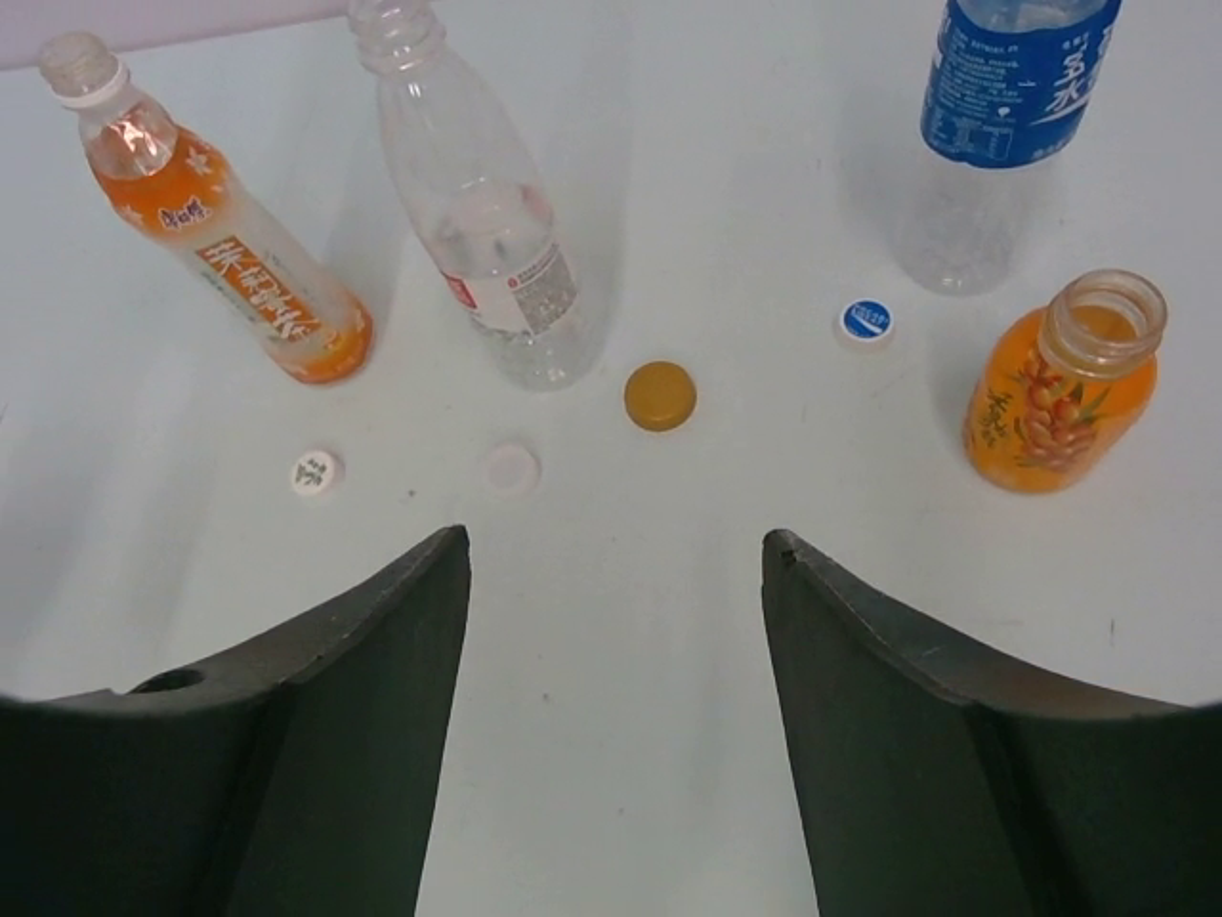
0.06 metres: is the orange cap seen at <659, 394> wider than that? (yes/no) No.
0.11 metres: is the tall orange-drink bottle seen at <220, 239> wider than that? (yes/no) No.
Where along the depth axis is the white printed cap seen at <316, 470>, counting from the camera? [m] 0.447 metres.
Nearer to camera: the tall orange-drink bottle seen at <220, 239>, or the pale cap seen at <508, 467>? The tall orange-drink bottle.
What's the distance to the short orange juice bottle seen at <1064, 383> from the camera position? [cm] 29.8 centimetres.
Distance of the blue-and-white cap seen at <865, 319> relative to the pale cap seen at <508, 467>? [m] 0.215 metres.
